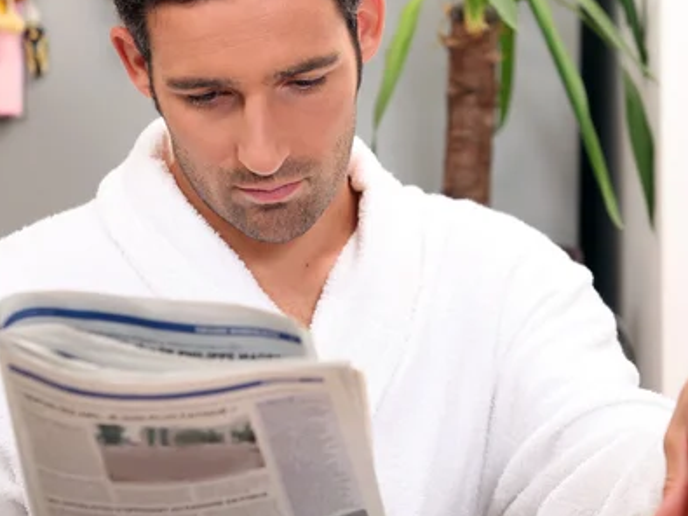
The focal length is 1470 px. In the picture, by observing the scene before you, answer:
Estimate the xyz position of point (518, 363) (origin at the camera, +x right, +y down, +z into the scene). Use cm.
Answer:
(18, 11, 151)

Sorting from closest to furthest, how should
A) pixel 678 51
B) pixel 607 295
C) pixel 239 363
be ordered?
pixel 239 363, pixel 678 51, pixel 607 295

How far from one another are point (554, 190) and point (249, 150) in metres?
1.20

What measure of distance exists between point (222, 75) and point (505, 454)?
506 mm

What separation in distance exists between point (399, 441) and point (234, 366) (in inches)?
26.1

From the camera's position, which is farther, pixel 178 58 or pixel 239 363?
pixel 178 58

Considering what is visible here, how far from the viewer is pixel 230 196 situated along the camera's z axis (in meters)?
1.34

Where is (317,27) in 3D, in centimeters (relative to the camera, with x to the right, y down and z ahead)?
(-2, -20, 129)

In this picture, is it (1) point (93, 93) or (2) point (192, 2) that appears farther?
(1) point (93, 93)

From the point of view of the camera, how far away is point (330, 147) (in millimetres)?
1343

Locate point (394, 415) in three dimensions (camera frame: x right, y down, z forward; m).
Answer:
(0.05, 0.16, 1.47)

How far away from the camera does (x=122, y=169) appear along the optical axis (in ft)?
4.96

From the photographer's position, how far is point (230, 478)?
0.88 metres

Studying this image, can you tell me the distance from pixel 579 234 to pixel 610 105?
26 centimetres

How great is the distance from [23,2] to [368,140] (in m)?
0.59

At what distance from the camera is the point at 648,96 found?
2179mm

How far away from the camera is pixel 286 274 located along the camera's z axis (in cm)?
150

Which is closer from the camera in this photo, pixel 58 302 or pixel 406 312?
pixel 58 302

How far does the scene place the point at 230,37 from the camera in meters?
1.26

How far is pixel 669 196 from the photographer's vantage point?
2.09 metres

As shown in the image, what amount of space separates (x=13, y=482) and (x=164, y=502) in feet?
1.65

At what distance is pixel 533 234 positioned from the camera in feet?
5.33

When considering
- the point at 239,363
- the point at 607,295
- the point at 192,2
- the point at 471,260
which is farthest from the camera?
the point at 607,295
